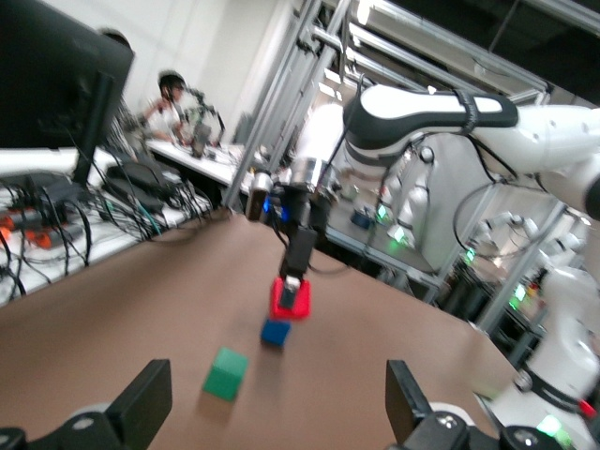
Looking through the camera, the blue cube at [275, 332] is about 0.735 metres away.
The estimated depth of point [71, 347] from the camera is 0.509 metres.
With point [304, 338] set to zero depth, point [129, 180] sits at 0.338 metres.
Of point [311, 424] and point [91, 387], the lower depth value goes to point [91, 387].
